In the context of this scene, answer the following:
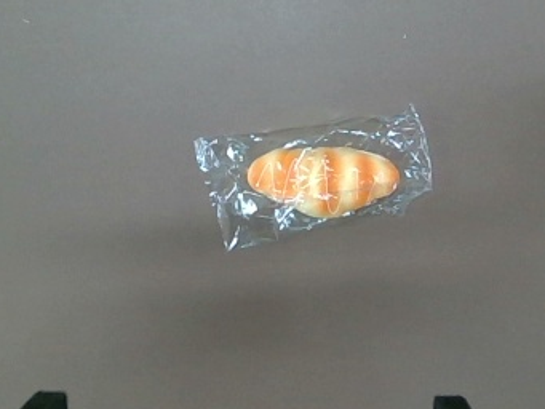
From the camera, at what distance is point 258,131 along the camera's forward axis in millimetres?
545

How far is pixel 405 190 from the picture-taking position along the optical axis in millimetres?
549

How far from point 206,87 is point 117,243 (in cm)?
16.2

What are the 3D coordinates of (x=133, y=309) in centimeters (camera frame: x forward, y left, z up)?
(57.5, 12.7, -9.5)

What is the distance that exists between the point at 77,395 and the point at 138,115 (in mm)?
268

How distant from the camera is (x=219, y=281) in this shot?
0.57 meters

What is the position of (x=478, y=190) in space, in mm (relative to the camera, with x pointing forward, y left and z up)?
(554, -186, 13)

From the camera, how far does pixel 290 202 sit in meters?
0.54

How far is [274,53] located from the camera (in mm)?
535

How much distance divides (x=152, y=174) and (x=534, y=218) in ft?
1.14

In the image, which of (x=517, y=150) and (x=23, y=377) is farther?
(x=23, y=377)

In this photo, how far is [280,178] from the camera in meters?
0.53

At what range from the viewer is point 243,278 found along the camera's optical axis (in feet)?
1.86

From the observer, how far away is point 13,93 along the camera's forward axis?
21.44 inches

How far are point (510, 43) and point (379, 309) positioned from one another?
0.868ft

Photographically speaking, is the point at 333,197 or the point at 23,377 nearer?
the point at 333,197

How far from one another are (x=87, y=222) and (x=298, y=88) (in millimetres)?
224

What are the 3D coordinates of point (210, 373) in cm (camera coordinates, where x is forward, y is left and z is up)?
(58.6, 5.8, -15.6)

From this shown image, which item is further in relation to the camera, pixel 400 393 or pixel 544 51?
pixel 400 393

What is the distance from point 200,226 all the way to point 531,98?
31.6 centimetres

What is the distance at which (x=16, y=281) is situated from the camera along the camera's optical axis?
22.57 inches
